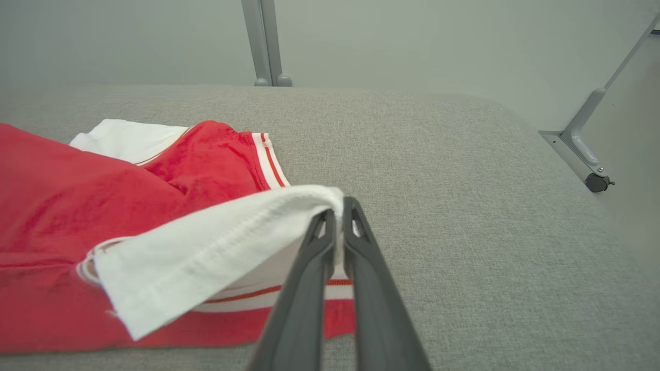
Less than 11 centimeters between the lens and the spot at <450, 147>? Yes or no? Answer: no
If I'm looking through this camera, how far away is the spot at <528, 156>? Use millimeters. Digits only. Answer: 278
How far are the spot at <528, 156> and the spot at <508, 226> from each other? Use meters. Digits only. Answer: 0.120
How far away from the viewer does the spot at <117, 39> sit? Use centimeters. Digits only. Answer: 57.9
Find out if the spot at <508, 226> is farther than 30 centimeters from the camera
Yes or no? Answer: no
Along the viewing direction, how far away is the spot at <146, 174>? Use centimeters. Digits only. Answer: 18.5
